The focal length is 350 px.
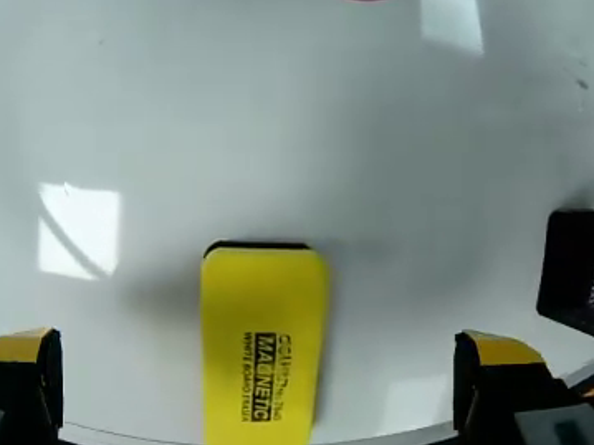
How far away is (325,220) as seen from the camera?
15.9 centimetres

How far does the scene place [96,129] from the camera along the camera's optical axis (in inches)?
5.31

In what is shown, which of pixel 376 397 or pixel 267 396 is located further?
pixel 376 397

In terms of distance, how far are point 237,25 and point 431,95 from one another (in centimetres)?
10.4

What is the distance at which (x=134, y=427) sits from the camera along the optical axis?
15.2cm

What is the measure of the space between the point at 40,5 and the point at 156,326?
17.9 centimetres

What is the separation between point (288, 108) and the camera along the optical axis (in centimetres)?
15.1

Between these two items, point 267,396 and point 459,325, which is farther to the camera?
point 459,325

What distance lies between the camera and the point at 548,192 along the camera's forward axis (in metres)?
0.188

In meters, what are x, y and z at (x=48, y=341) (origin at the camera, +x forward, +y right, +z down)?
(0.071, -0.064, 0.034)

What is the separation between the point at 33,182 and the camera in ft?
0.428

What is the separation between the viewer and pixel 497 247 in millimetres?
181

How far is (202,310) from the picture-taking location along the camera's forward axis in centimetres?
12.7

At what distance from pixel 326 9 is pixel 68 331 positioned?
0.208m

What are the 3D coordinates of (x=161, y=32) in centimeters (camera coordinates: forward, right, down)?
(13.6, -6.2, -8.8)

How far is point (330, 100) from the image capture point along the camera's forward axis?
0.506ft

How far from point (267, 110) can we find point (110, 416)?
0.180 m

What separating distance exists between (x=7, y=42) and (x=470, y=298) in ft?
0.965

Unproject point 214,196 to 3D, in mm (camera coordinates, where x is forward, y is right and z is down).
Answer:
(149, -36, -11)

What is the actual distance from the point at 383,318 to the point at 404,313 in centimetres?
1.2
